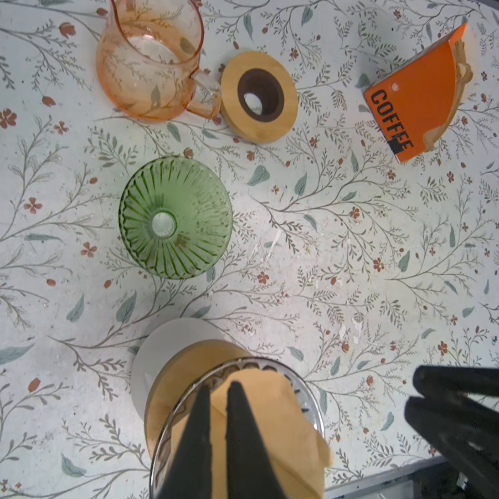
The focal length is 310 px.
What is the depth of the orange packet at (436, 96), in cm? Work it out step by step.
True size ≈ 8.4 cm
Edge pixels: (411, 60), (452, 119)
Size in pixels = sqrt((452 - 411)^2 + (119 - 60)^2) = 72 px
Depth = focal length * true size / size in pixels = 310 * 8.4 / 72 = 36.2 cm
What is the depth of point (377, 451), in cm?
39.6
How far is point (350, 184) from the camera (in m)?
0.422
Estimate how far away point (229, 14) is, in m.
0.382
